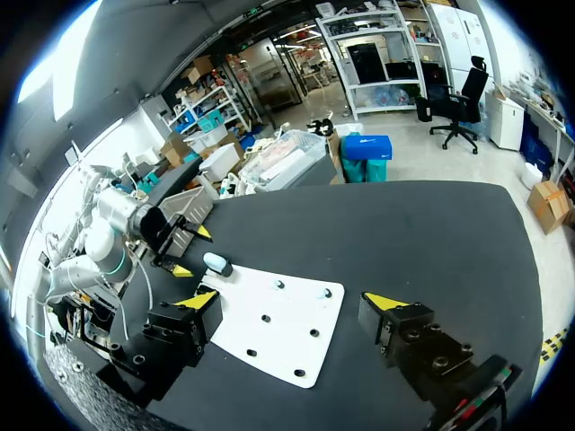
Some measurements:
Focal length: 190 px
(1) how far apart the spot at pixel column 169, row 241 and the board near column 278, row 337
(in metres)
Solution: 0.298 m
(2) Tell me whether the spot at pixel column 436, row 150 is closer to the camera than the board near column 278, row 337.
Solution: no
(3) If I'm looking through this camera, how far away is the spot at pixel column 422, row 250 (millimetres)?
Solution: 243 mm
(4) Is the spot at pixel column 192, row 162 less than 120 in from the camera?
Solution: yes
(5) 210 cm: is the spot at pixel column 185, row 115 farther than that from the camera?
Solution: yes
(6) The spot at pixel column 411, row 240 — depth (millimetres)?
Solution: 263 mm
